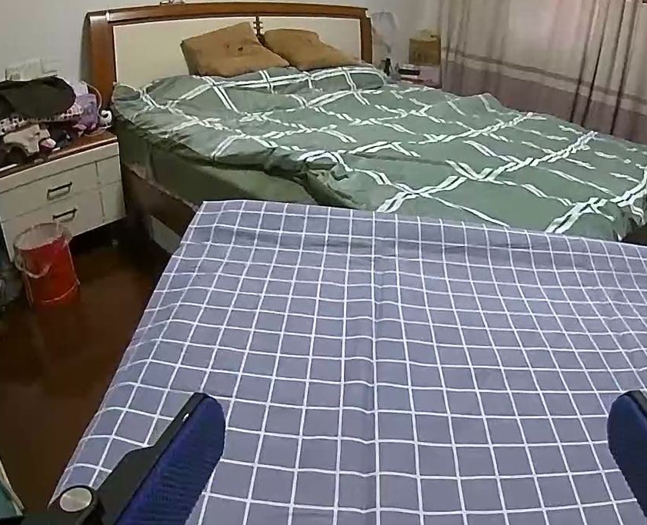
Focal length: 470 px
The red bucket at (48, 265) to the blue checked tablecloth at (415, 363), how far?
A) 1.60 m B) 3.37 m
A
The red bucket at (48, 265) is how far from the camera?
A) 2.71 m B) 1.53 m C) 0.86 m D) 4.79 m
B
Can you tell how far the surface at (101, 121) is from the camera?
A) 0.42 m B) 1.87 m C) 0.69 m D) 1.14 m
B
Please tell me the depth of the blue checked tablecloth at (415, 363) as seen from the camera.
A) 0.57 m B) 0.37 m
B
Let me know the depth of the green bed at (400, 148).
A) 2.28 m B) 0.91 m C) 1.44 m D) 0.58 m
C
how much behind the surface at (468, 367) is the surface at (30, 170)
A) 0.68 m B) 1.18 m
B
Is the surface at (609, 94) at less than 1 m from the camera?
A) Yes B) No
B
